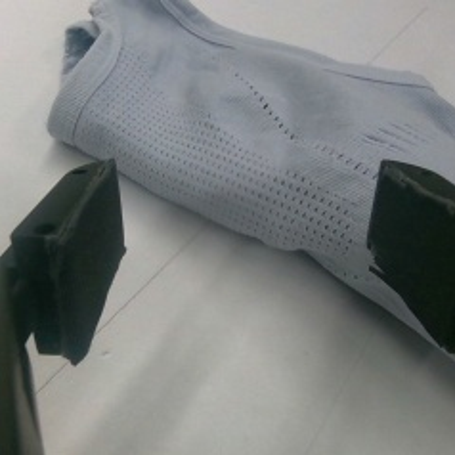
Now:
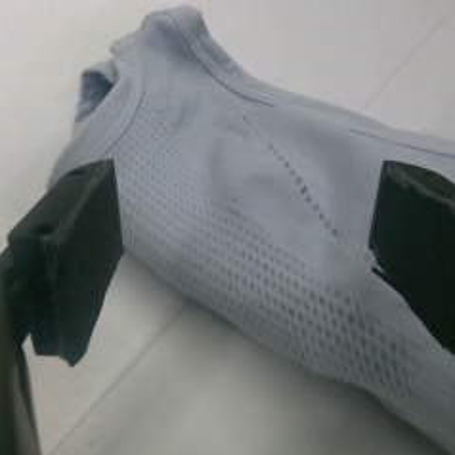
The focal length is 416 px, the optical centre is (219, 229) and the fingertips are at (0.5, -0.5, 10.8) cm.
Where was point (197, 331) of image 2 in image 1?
[210, 250]
